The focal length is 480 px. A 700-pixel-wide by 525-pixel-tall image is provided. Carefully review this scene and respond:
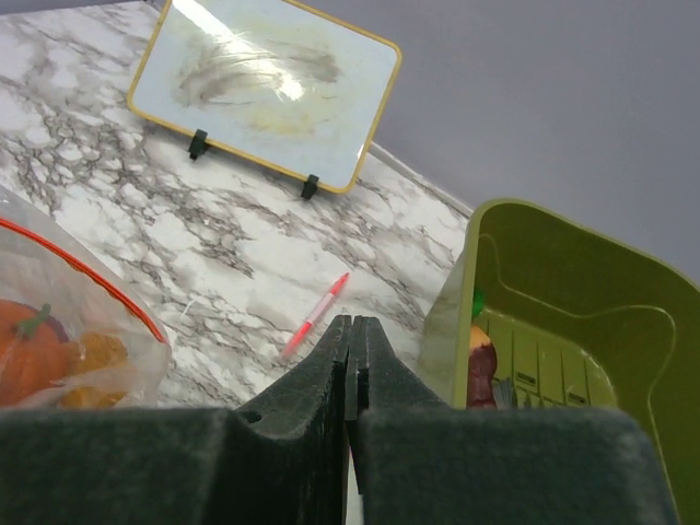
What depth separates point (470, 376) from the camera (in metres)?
0.440

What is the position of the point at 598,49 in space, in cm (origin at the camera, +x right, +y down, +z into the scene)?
(29.6, -25.3, 54.3)

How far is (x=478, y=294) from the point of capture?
49.8 cm

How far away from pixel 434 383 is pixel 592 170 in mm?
427

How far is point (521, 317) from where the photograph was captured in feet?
1.804

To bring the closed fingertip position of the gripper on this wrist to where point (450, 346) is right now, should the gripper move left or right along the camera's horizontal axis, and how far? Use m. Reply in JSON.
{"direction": "right", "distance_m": 0.071}

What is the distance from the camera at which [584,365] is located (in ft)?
1.776

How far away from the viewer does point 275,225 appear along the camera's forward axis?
22.64 inches

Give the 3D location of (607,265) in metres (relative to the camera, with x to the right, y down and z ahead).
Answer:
(0.271, 0.003, 0.481)

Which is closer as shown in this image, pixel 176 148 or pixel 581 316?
pixel 581 316

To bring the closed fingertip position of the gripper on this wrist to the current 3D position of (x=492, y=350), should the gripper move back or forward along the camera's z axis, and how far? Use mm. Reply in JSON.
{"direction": "forward", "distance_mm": 320}

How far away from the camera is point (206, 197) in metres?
0.572

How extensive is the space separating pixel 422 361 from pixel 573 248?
0.643 feet

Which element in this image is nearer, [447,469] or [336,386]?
[447,469]

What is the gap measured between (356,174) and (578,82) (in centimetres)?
30.0

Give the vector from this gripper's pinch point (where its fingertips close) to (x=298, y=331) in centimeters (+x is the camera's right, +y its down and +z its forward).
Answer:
(-5.3, 5.0, 33.0)

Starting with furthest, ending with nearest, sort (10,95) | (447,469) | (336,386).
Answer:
(10,95), (336,386), (447,469)

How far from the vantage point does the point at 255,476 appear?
0.131ft

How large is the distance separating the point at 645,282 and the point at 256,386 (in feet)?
1.339

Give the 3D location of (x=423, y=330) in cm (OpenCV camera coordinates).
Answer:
(8.2, 7.6, 52.2)

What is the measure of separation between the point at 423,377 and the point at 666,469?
250 millimetres

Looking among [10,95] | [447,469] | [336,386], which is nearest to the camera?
[447,469]

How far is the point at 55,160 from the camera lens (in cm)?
53.9

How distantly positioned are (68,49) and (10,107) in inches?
6.37

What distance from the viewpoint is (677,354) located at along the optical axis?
1.521 feet

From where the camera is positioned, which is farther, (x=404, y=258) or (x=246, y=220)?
(x=404, y=258)

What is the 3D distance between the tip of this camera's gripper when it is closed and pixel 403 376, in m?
0.057
